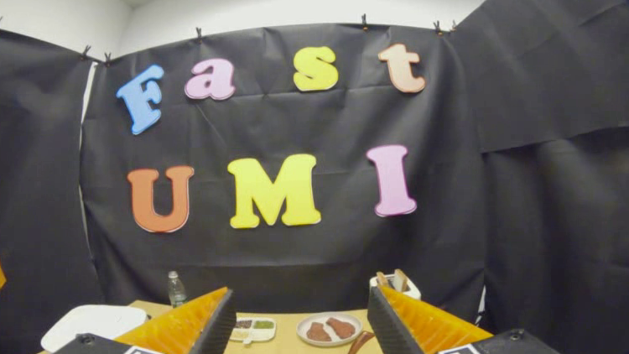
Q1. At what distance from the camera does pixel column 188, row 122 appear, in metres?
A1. 1.032 m

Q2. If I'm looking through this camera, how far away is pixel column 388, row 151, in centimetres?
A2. 105.0 cm

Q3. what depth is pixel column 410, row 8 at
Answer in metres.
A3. 1.403 m

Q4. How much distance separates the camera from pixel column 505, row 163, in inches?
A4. 35.2 in

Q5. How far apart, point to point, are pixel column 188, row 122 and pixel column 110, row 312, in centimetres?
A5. 88.1 cm

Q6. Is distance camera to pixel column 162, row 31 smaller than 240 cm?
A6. yep

